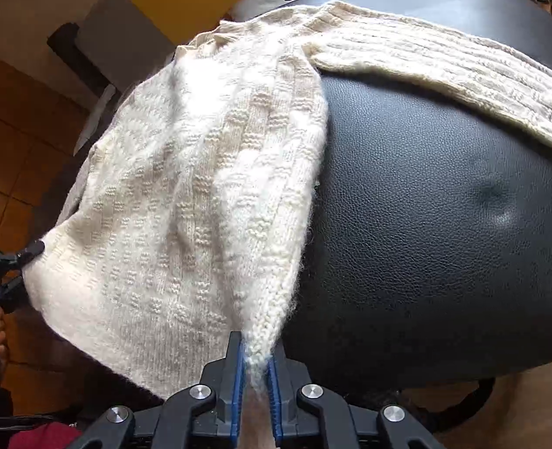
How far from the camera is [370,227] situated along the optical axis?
155 millimetres

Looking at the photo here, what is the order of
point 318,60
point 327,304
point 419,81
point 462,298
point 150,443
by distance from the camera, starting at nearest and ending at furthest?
1. point 150,443
2. point 462,298
3. point 327,304
4. point 419,81
5. point 318,60

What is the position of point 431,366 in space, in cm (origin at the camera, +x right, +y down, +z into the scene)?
(8.8, 7.3, 11.4)

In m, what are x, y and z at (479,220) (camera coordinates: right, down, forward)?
(0.121, -0.008, 0.127)

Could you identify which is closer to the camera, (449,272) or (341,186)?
(449,272)

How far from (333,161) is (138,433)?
0.19 meters

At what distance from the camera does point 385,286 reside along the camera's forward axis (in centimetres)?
13.8

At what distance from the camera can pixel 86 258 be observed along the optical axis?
0.25 m

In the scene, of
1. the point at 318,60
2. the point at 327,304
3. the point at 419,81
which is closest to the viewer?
the point at 327,304

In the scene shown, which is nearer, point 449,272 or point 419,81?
point 449,272

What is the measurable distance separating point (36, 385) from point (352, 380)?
147.2 centimetres

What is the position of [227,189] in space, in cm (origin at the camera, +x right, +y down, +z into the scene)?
(-3.1, -2.3, 17.5)

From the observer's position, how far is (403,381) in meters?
0.12

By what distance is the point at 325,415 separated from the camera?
0.06 meters

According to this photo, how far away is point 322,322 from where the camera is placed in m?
0.15

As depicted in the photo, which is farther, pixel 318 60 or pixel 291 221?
pixel 318 60

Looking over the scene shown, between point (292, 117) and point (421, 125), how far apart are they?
0.10 meters

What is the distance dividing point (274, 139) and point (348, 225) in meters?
0.08

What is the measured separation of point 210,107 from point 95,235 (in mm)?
192

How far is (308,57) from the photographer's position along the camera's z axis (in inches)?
9.41

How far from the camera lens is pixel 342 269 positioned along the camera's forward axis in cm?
15.3

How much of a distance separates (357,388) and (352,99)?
0.21 metres

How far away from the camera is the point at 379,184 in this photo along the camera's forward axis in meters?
0.16
